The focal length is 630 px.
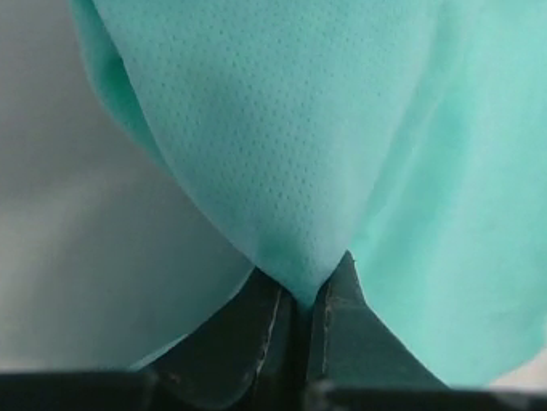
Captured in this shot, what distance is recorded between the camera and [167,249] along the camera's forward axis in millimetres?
198

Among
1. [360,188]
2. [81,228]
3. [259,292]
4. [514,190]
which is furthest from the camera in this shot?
[514,190]

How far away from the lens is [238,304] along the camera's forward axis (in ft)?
0.35

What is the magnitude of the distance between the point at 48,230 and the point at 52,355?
4.3cm

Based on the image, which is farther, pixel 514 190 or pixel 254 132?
pixel 514 190

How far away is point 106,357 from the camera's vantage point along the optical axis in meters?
0.20

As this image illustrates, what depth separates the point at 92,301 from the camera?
0.19 m

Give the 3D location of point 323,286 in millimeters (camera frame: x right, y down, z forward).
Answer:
(9, 14, 113)

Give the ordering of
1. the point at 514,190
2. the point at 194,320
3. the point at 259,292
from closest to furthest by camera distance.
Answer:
1. the point at 259,292
2. the point at 194,320
3. the point at 514,190

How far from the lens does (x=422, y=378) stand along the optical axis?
0.08 meters

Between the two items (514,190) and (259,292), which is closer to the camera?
(259,292)

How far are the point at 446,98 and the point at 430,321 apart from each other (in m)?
0.10

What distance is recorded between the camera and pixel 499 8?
20.4 cm

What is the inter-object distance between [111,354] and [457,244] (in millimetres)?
138

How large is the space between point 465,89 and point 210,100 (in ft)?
0.41

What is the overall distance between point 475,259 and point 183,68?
0.602 feet

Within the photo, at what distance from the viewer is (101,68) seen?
124 millimetres

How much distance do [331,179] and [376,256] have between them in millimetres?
111

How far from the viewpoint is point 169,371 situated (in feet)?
0.25

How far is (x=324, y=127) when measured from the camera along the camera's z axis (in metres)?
0.13

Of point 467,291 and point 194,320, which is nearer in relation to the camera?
point 194,320

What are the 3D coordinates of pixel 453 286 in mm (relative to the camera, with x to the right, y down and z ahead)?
(76, 34, 263)

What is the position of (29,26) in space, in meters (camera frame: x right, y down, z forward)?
(-0.056, -0.042, 0.150)
